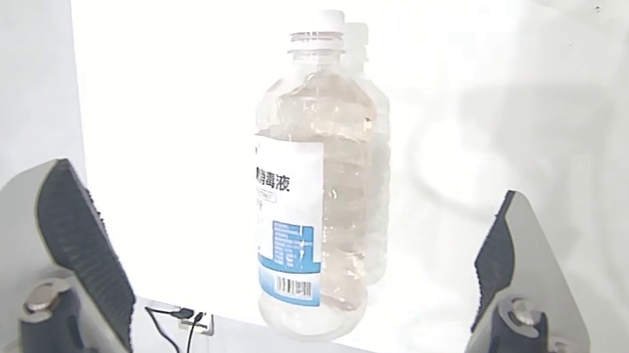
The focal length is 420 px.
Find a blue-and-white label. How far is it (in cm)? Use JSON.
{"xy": [287, 169], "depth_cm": 20.9}
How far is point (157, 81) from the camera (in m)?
0.300
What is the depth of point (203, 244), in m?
0.318
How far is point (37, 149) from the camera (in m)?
1.175
